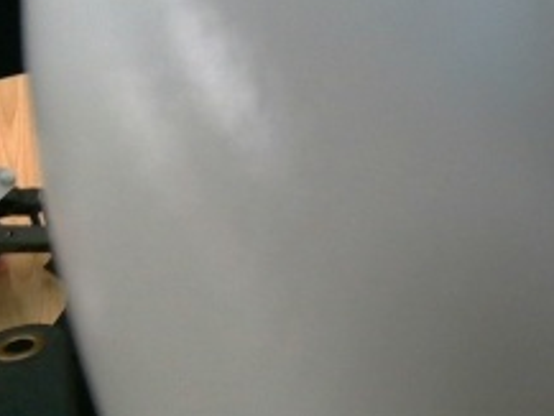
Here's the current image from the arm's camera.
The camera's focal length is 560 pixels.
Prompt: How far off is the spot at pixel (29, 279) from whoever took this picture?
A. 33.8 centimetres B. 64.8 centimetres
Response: A

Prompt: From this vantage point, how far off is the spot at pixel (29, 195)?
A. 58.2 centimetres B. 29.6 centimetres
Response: B

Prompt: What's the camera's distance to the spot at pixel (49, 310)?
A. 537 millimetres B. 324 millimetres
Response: B

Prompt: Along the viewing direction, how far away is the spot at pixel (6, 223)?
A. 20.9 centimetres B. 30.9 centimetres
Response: B

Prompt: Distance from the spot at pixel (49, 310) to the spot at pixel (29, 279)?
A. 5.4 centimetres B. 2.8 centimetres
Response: B

